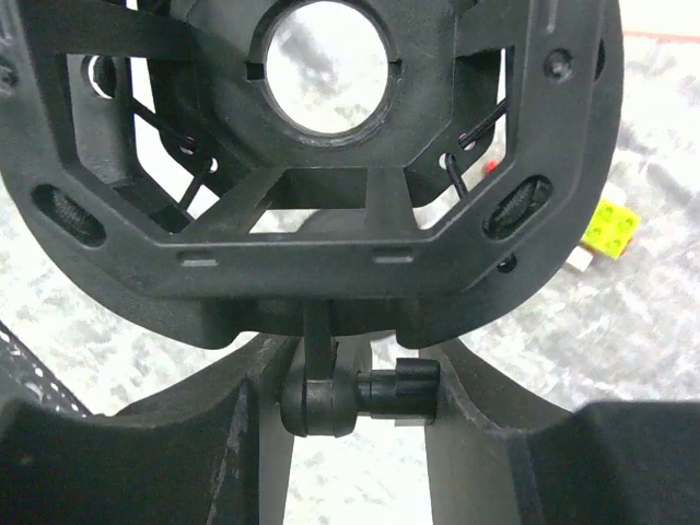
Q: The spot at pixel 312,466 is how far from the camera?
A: About 38.2 cm.
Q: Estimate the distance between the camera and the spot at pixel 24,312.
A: About 38.2 cm.
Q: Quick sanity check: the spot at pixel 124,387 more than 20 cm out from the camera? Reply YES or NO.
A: YES
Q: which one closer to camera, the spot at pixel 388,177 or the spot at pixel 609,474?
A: The closer one is the spot at pixel 609,474.
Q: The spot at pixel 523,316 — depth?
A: It's about 36.5 cm away.
